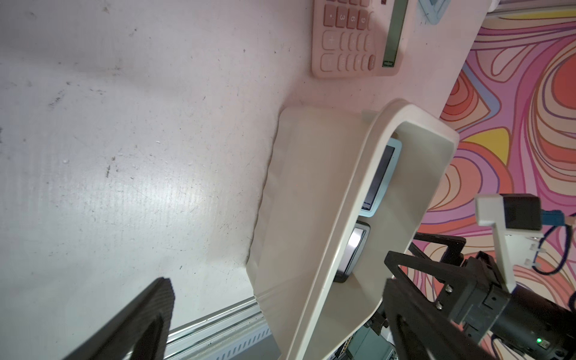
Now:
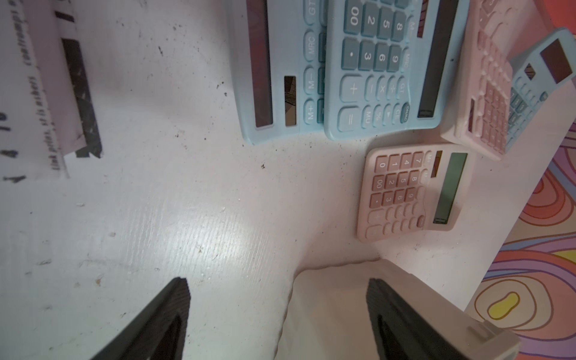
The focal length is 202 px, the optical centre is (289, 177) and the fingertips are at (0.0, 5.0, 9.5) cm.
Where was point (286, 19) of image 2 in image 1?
out of view
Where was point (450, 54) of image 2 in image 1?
out of view
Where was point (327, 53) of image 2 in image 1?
out of view
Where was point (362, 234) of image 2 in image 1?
[317, 64]
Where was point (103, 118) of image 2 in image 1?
out of view
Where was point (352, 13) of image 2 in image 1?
out of view
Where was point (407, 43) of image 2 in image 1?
out of view
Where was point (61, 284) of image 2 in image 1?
out of view
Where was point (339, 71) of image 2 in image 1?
out of view
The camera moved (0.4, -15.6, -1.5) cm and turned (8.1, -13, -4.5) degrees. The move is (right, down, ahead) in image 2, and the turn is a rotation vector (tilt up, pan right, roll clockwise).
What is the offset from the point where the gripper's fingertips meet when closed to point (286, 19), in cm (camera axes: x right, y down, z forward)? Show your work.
Match in image 1: out of view, so can't triangulate
Depth by eye ≈ 12.5 cm
Right of the camera ≈ -0.2 cm
Down from the camera ≈ -9.1 cm
Offset = (right, down, depth) - fingertips = (-0.2, -9.1, 12.5) - (0.0, 5.0, 9.5) = (-0.2, -14.1, 3.0) cm
Between the fingers? no
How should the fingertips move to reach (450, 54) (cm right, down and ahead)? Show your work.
Match in image 1: out of view, so can't triangulate
Depth by eye ≈ 18.9 cm
Right of the camera ≈ 15.2 cm
Down from the camera ≈ -10.8 cm
Offset = (right, down, depth) - fingertips = (15.2, -10.8, 18.9) - (0.0, 5.0, 9.5) = (15.2, -15.8, 9.4) cm
Between the fingers? no
